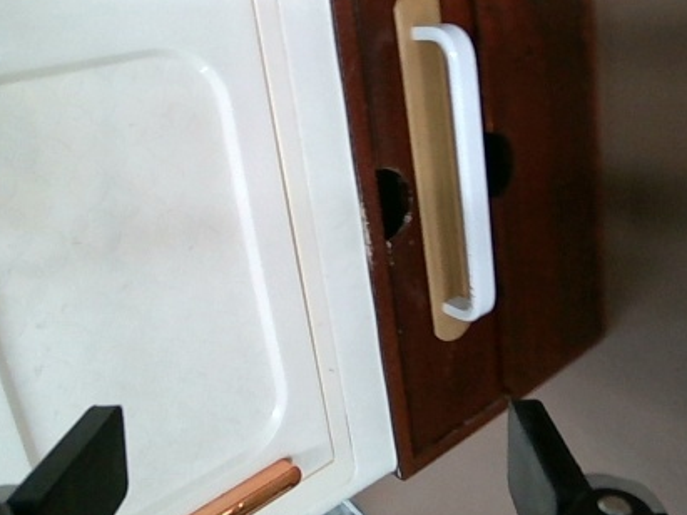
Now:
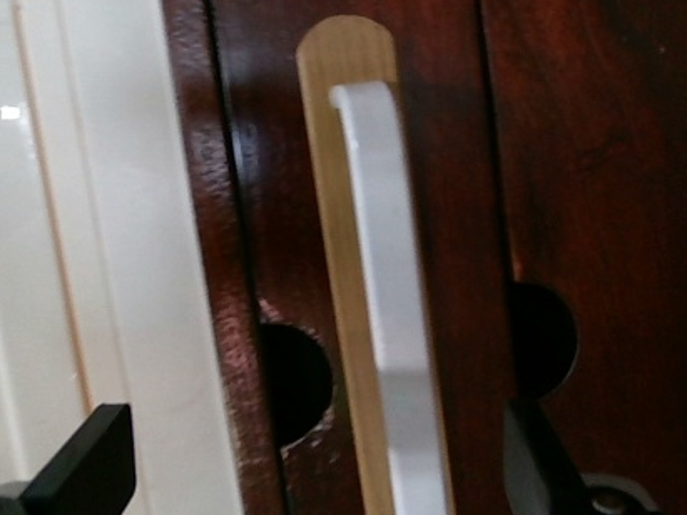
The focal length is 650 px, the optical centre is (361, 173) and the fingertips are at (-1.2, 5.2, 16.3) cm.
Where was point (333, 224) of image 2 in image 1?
[413, 107]
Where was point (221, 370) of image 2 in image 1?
[361, 198]
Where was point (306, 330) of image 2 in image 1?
[396, 170]
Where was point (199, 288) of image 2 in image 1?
[348, 152]
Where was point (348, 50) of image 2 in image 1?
[419, 6]
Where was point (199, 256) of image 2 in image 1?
[348, 134]
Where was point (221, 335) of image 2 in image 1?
[361, 177]
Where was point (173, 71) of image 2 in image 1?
[334, 20]
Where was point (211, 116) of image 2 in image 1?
[354, 47]
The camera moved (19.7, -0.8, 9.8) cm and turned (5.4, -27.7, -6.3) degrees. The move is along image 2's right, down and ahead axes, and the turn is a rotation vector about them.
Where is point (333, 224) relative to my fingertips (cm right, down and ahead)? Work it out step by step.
In image 1: (413, 107)
Lens distortion: small
With the camera's turn undone = (413, 107) rotated by (-5.4, 27.7, 6.3) degrees = (775, 190)
Disparity in x = 775 - 333 = 442 px
Pixels from centre = 775 - 361 = 414 px
Depth = (focal length * move right - pixels from centre * move ahead) / disparity = (650 * 19.7 - 414 * 9.8) / 442 = (12805 - 4057.2) / 442 = 8747.8 / 442 = 19.8 cm
Right of the camera = (x - centre x) * depth / focal length = (333 - 361) * 19.8 / 650 = -0.9 cm
Down from the camera = (y - centre y) * depth / focal length = (224 - 173) * 19.8 / 650 = 1.6 cm
From the fingertips = (right, down, depth) - fingertips = (-0.9, 1.6, 19.8) - (-1.2, 5.2, 16.3) = (0.3, -3.6, 3.5) cm
Between the fingers? no
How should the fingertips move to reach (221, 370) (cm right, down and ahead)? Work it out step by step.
In image 1: (361, 198)
Lens distortion: small
With the camera's turn undone = (361, 198) rotated by (-5.4, 27.7, 6.3) degrees = (696, 287)
Disparity in x = 696 - 221 = 475 px
Pixels from centre = 696 - 361 = 335 px
Depth = (focal length * move right - pixels from centre * move ahead) / disparity = (650 * 19.7 - 335 * 9.8) / 475 = (12805 - 3283) / 475 = 9522 / 475 = 20.0 cm
Right of the camera = (x - centre x) * depth / focal length = (221 - 361) * 20.0 / 650 = -4.3 cm
Down from the camera = (y - centre y) * depth / focal length = (370 - 173) * 20.0 / 650 = 6.1 cm
From the fingertips = (right, down, depth) - fingertips = (-4.3, 6.1, 20.0) - (-1.2, 5.2, 16.3) = (-3.1, 0.9, 3.7) cm
Between the fingers? no
